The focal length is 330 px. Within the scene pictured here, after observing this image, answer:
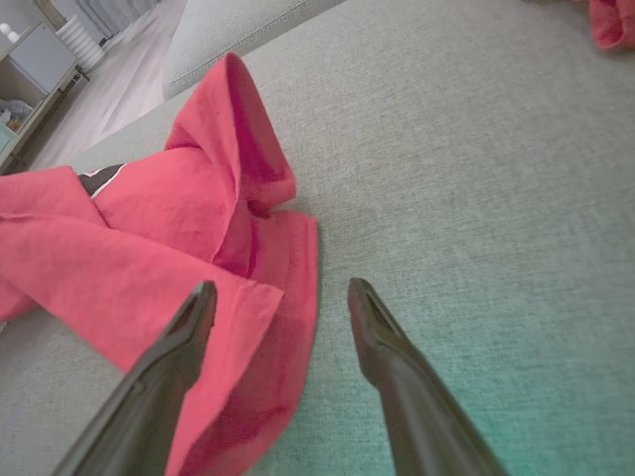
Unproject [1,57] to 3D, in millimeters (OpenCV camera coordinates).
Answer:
(-1996, -1167, 1853)

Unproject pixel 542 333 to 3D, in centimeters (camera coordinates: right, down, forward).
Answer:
(7.2, 3.1, 10.9)

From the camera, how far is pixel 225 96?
0.136 meters

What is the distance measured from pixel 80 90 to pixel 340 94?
10.404ft

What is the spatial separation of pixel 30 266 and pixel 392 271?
199 mm

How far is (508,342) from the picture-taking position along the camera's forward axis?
111 mm

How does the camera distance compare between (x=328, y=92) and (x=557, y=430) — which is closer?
(x=557, y=430)

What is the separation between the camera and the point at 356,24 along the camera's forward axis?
0.268 metres

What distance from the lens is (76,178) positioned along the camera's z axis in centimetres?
20.1

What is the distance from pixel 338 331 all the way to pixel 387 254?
0.038 meters

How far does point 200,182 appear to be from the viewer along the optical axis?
0.542 feet

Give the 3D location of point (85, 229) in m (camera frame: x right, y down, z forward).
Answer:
(-0.127, -0.006, 0.165)

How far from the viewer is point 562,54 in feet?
0.547

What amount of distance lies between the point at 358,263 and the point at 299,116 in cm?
11.9

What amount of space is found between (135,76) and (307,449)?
7.816 ft

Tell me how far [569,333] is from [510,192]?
56 mm

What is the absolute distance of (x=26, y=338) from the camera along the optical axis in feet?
0.685

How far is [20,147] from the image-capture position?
1.929 metres

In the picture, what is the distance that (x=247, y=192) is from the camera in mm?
153

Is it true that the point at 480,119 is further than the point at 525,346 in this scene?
Yes

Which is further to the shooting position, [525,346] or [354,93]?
[354,93]

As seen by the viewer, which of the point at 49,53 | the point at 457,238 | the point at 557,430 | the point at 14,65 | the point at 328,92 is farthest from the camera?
the point at 49,53

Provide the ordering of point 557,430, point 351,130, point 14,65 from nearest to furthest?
point 557,430 → point 351,130 → point 14,65
